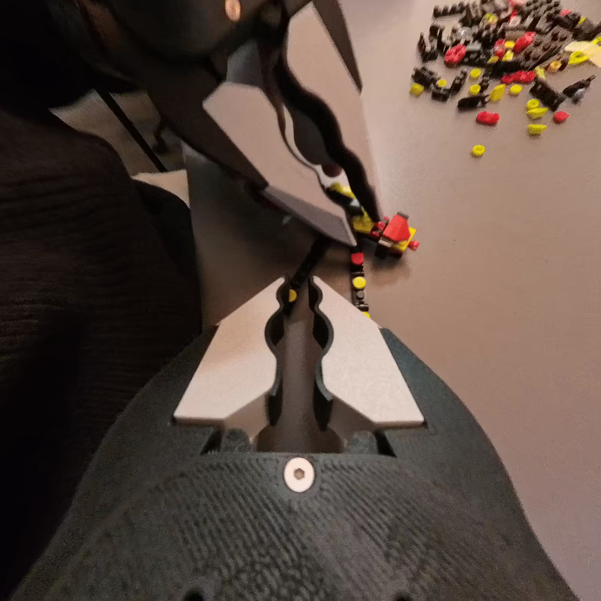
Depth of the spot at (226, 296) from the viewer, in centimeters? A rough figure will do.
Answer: about 17 centimeters
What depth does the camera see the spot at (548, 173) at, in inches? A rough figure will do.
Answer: about 7 inches
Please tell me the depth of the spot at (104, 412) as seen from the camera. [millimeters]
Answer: about 111 millimeters
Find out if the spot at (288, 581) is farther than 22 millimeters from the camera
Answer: yep
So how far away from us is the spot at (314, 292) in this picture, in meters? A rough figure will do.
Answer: about 0.12 meters
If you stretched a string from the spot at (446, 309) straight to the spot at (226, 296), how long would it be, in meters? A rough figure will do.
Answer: about 0.14 meters
